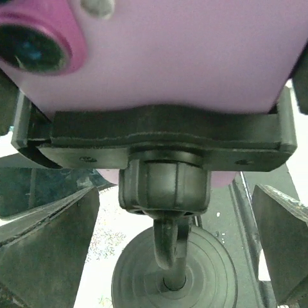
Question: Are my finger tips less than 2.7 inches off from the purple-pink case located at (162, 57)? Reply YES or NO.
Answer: NO

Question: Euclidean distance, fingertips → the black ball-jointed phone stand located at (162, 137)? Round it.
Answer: 3 inches

